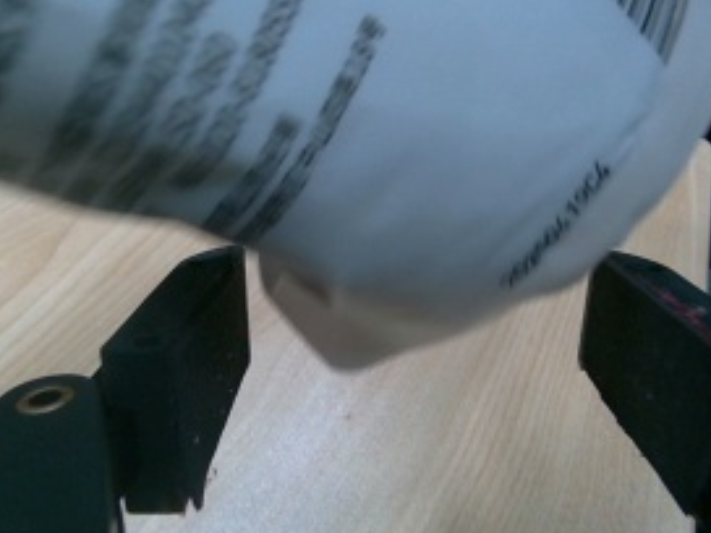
The point at 709,356 appears at a camera distance of 6.9 centimeters.
The picture puts the point at 40,398 at a depth of 6.6 centimeters.
As the crow flies, the point at 369,283 to the point at 56,367 is 16.5 centimeters.
Of the point at 181,497 and the point at 40,317, the more remote from the camera is the point at 40,317.
The depth of the point at 453,390 is 18.2 centimeters.
The distance separating the point at 40,398 and the point at 453,390 is roughly 13.7 centimeters.
Looking at the point at 56,367 and the point at 369,283, the camera sits closer to the point at 369,283.
